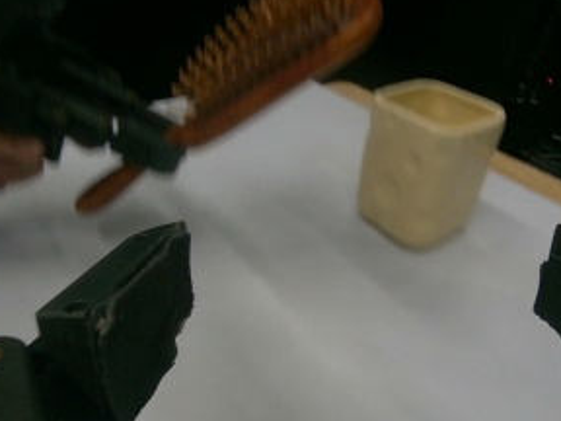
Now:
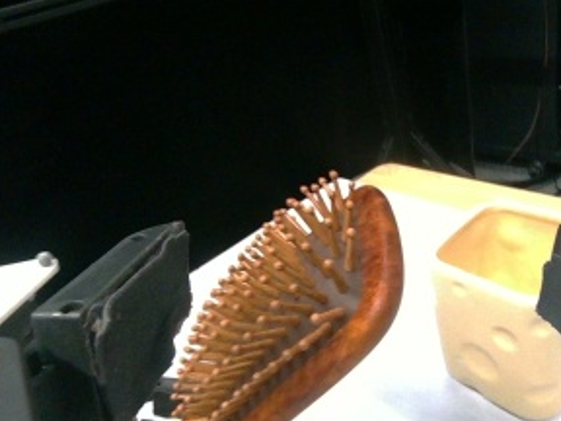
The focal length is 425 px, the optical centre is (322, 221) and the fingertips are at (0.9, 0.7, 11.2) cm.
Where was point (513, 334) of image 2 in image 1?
[421, 159]
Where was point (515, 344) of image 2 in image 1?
[419, 168]
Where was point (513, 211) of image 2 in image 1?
[448, 95]
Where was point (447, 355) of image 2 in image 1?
[361, 193]
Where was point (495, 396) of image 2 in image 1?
[387, 225]
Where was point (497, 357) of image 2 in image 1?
[401, 184]
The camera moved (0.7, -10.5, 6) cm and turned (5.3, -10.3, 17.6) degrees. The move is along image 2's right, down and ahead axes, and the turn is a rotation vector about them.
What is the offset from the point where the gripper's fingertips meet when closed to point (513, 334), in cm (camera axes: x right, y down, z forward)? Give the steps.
Same point in image 1: (421, 159)
Lens distortion: small
Without the rotation = (421, 159) rotated by (-5.3, 10.3, -17.6) degrees = (484, 156)
Shift in y = 156 - 334 = -178 px
Pixels from centre = 156 - 221 = -65 px
Depth = (focal length * move down - pixels from centre * move ahead) / shift = (425 * (-10.5) - (-65) * 6) / (-178) = (-4462.5 - (-390)) / (-178) = -4072.5 / (-178) = 22.9 cm
Right of the camera = (x - centre x) * depth / focal length = (513 - 322) * 22.9 / 425 = 10.3 cm
Down from the camera = (y - centre y) * depth / focal length = (334 - 221) * 22.9 / 425 = 6.1 cm
Offset = (right, down, depth) - fingertips = (10.3, 6.1, 22.9) - (0.9, 0.7, 11.2) = (9.4, 5.4, 11.7) cm
If I closed now, would that point be between the fingertips? no
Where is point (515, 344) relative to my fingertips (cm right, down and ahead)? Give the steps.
Same point in image 1: (419, 168)
Lens distortion: small
Without the rotation = (419, 168) rotated by (-5.3, 10.3, -17.6) degrees = (485, 165)
Shift in y = 165 - 344 = -179 px
Pixels from centre = 165 - 221 = -56 px
Depth = (focal length * move down - pixels from centre * move ahead) / shift = (425 * (-10.5) - (-56) * 6) / (-179) = (-4462.5 - (-336)) / (-179) = -4126.5 / (-179) = 23.1 cm
Right of the camera = (x - centre x) * depth / focal length = (515 - 322) * 23.1 / 425 = 10.5 cm
Down from the camera = (y - centre y) * depth / focal length = (344 - 221) * 23.1 / 425 = 6.7 cm
Offset = (right, down, depth) - fingertips = (10.5, 6.7, 23.1) - (0.9, 0.7, 11.2) = (9.6, 6.0, 11.9) cm
If I closed now, would that point be between the fingertips? no
